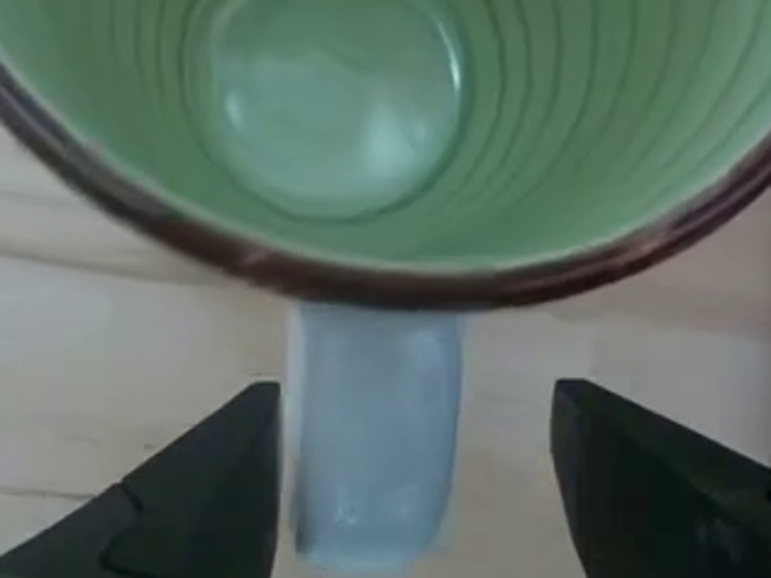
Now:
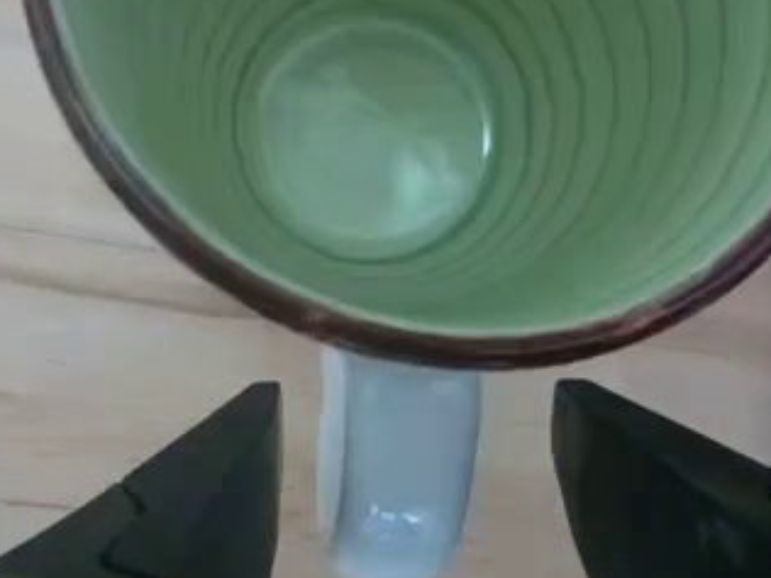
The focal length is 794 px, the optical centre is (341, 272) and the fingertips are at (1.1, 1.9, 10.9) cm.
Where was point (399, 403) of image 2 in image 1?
[364, 362]
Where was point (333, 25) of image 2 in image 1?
out of view
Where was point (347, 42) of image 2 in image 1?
out of view
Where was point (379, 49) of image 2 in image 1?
out of view
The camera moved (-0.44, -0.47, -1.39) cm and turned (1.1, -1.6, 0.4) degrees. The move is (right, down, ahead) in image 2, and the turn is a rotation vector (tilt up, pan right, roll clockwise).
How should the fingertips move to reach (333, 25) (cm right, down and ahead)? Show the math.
Match in image 1: out of view, so can't triangulate
Depth by eye ~ 16.7 cm
Right of the camera = (x - centre x) * depth / focal length = (333 - 341) * 16.7 / 794 = -0.2 cm
Down from the camera = (y - centre y) * depth / focal length = (25 - 272) * 16.7 / 794 = -5.2 cm
Offset = (right, down, depth) - fingertips = (-0.2, -5.2, 16.7) - (1.1, 1.9, 10.9) = (-1.3, -7.1, 5.8) cm
Is that point where the fingertips would close? no
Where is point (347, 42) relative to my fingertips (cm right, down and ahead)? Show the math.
Match in image 1: out of view, so can't triangulate
Depth by eye ~ 17.2 cm
Right of the camera = (x - centre x) * depth / focal length = (347 - 341) * 17.2 / 794 = 0.1 cm
Down from the camera = (y - centre y) * depth / focal length = (42 - 272) * 17.2 / 794 = -5.0 cm
Offset = (right, down, depth) - fingertips = (0.1, -5.0, 17.2) - (1.1, 1.9, 10.9) = (-1.0, -6.9, 6.3) cm
Is that point where the fingertips would close? no
